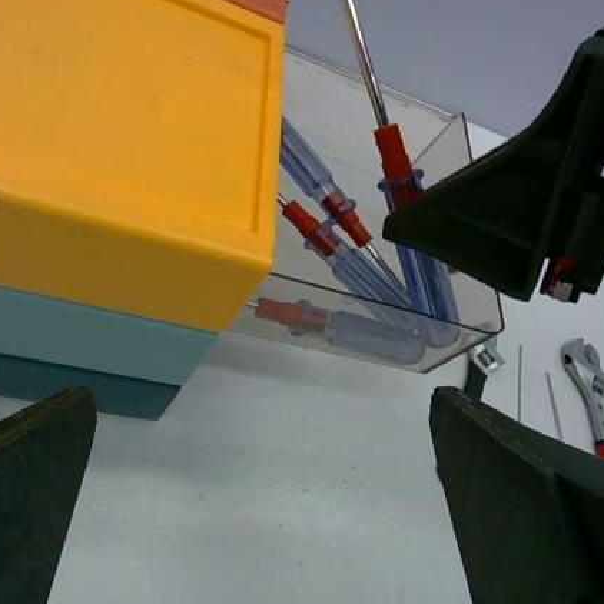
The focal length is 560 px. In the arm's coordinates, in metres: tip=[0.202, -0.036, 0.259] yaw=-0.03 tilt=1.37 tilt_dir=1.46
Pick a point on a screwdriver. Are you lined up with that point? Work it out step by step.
Screwdriver: pixel (344, 329)
Where the gripper would land, going straight down: (124, 530)
Error right in the image ≈ 0.079 m
Error up in the image ≈ 0.081 m
Image right, in the arm's axes = (cos(yaw), sin(yaw)) = (cos(-0.03), sin(-0.03)) = (1.000, -0.030)
Image up, in the arm's axes = (-sin(yaw), cos(yaw)) = (0.030, 1.000)
Move = error right * image right + error up * image up = 0.079 * (1.000, -0.030) + 0.081 * (0.030, 1.000) = (0.081, 0.079) m
New position = tip + move = (0.202, -0.036) + (0.081, 0.079) = (0.283, 0.043) m
Length of the move = sqrt(0.081^2 + 0.079^2) = 0.113 m
Lined up (within 0.02 m)? 0.113 >= 0.02, so no
